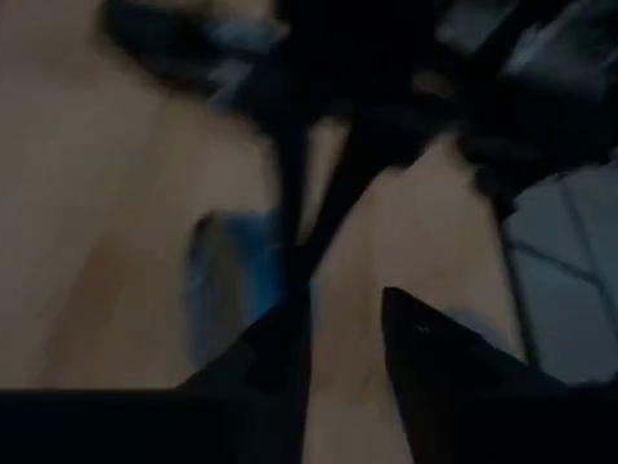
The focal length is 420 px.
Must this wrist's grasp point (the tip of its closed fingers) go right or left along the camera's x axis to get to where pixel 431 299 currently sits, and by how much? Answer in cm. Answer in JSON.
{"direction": "right", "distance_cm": 8.7}

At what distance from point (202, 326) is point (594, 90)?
21.0cm

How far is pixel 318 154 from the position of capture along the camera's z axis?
0.355 m

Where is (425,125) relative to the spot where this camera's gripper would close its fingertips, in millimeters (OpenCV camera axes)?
(30, -57, 37)

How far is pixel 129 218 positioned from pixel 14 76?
0.120 meters

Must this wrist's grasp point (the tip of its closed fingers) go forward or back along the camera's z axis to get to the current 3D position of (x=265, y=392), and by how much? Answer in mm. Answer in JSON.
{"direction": "back", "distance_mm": 52}

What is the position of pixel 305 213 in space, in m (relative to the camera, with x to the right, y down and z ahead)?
(-0.001, -0.007, 0.161)

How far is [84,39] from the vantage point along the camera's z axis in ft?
0.993

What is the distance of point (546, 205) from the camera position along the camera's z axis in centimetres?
232.0

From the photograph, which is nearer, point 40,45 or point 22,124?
point 22,124

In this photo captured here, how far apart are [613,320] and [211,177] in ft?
7.794

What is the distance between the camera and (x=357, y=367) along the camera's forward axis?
0.267m

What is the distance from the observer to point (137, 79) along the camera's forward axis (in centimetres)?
30.6

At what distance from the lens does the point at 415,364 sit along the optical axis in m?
0.079

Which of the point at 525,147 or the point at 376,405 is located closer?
the point at 525,147

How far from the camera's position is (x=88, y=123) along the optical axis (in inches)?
10.58

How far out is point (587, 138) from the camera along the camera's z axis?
0.139m

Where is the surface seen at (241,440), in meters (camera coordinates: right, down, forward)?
(-0.006, 0.020, 0.039)

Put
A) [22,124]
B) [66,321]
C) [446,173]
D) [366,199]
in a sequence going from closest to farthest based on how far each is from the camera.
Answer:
[66,321], [22,124], [366,199], [446,173]

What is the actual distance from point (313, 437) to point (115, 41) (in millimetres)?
213

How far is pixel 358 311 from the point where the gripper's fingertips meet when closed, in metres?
0.187

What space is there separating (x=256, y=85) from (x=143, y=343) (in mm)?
146

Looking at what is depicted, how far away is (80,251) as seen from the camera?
8.89 inches

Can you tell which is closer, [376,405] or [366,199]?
[376,405]

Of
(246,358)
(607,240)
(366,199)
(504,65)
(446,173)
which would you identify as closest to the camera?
(246,358)

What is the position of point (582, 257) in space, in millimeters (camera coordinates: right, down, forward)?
(1468, 135, 2204)

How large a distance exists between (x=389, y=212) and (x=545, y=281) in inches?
74.73
